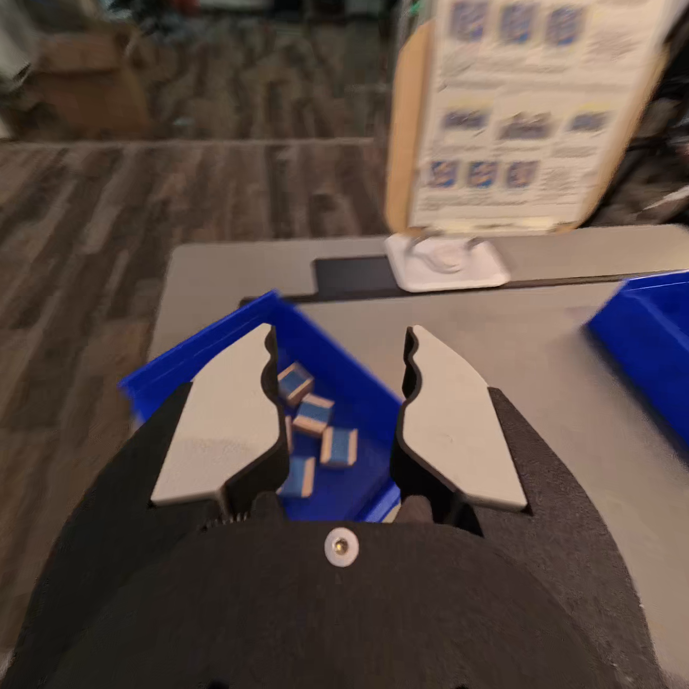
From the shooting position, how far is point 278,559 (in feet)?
0.156

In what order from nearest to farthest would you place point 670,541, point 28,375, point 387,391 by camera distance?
1. point 387,391
2. point 670,541
3. point 28,375

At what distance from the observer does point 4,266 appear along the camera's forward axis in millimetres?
1491

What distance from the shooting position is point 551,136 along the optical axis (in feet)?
1.277

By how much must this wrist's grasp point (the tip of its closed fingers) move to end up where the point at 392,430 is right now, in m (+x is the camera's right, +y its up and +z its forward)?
(0.061, -0.116, 0.217)

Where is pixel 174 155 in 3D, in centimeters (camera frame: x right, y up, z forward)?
(-130.2, 144.8, 221.1)

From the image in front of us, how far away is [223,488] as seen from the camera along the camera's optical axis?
0.202ft

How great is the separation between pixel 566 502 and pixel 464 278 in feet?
1.891

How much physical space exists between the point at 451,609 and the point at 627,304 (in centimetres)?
59.7

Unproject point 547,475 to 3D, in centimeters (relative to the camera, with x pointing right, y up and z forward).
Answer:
(4.6, -3.0, 6.6)

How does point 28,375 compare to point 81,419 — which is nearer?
point 81,419

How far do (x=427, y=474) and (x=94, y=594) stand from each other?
0.063 m

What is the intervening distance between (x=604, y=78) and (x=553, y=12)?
0.106 metres

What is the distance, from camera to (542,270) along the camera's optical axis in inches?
24.09

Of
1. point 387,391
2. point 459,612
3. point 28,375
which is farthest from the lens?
point 28,375

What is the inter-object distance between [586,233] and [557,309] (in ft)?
0.985

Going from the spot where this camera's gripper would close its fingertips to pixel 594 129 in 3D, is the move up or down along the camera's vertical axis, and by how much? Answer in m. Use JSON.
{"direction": "up", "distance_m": 0.285}

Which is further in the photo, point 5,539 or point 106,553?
point 5,539

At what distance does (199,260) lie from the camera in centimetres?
56.3

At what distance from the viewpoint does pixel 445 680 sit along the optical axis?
3.7 cm

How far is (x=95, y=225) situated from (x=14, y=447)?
130.4 cm

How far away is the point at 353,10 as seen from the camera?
175.84 inches

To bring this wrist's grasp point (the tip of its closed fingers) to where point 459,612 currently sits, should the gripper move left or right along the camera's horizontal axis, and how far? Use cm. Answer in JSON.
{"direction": "right", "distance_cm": 1.8}

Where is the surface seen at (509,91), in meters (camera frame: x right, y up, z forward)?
(0.201, 0.309, 0.354)

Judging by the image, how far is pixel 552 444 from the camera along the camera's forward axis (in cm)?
41.0

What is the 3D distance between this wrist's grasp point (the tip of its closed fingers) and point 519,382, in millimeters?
428
